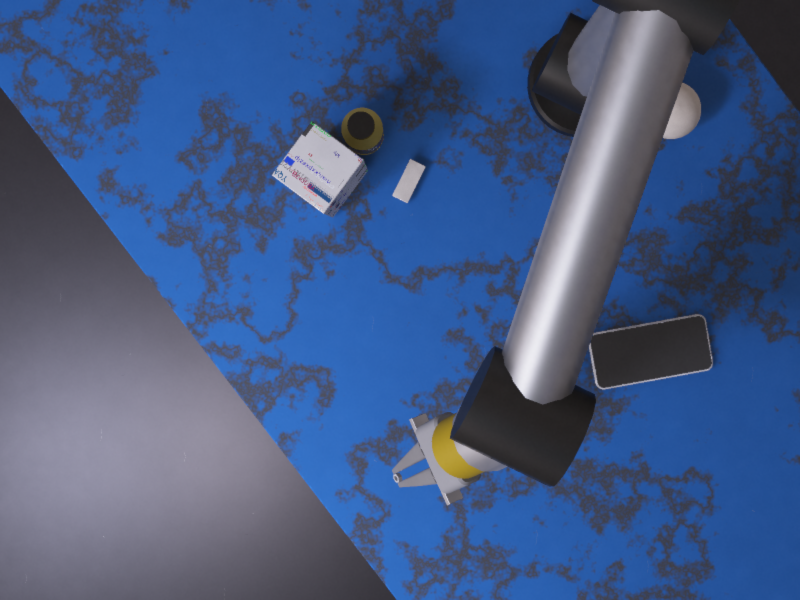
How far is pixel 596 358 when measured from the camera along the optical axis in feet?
5.042

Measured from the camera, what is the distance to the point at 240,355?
1.545 m

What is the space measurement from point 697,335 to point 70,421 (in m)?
1.217

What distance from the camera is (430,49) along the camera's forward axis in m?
1.530

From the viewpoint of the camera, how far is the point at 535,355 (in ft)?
3.767

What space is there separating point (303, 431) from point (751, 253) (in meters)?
0.575

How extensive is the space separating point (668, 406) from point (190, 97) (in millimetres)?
678

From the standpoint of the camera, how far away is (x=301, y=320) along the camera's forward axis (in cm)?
154.3

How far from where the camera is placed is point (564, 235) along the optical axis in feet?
3.679

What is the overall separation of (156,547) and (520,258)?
1073 mm

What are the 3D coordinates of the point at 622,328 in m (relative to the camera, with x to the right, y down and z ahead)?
(0.264, 0.034, 1.537)

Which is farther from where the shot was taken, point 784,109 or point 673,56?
point 784,109

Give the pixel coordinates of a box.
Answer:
[321, 170]

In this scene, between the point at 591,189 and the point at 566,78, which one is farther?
the point at 566,78

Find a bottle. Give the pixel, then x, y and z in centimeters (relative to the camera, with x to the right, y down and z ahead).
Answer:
[362,131], at (-4.1, -18.3, 140.7)

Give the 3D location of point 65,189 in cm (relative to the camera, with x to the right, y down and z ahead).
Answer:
(-58.9, -19.4, 227.6)

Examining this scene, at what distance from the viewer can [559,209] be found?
3.695ft

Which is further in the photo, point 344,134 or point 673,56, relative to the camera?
point 344,134

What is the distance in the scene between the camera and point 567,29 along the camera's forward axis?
1382 mm
